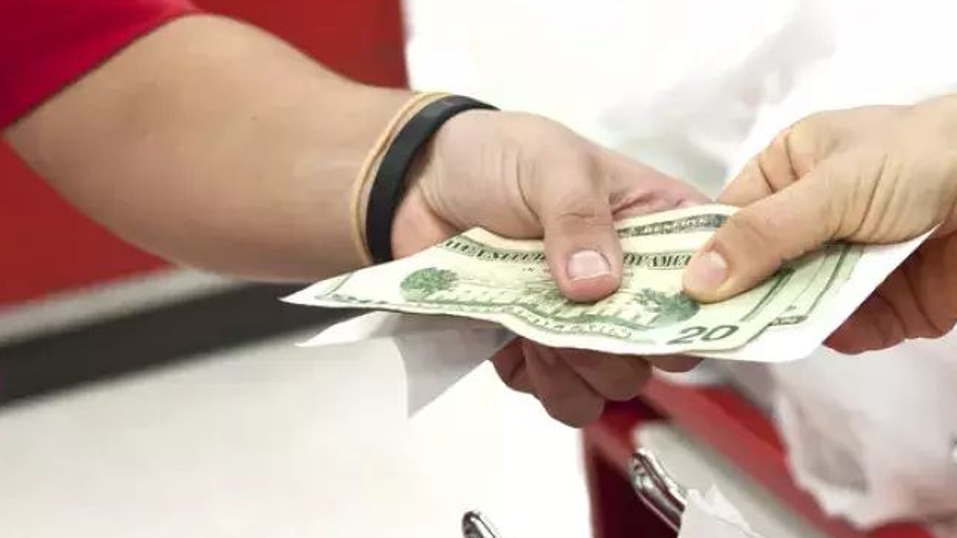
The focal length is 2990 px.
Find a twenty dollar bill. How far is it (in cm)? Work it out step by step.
Pixel: (639, 294)
Edge pixels: (289, 298), (877, 285)
Size in pixels = √((877 - 289)² + (298 - 285)²) = 588 px
True size ≈ 16.0 cm
Depth = focal length × true size / size in pixels = 2990 × 16.0 / 588 = 81.4 cm
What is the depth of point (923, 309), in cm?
86.4
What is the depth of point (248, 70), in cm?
93.3
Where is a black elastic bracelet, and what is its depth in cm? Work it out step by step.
Pixel: (405, 171)
Edge pixels: (363, 246), (448, 95)
Size in pixels = √((448 - 363)² + (246 - 95)²) = 173 px
True size ≈ 5.3 cm
Depth = focal length × true size / size in pixels = 2990 × 5.3 / 173 = 91.6 cm
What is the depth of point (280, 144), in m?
0.922
